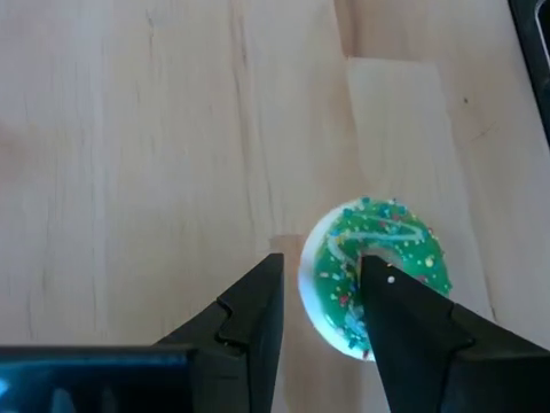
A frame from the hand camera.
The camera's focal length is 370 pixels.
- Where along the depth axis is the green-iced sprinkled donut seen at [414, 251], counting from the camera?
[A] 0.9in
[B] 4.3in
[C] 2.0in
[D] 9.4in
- B
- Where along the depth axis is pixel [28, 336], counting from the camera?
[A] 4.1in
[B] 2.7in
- A
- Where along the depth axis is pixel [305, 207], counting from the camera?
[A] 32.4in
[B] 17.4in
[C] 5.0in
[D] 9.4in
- C
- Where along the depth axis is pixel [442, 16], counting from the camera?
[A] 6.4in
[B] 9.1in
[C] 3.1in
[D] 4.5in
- A
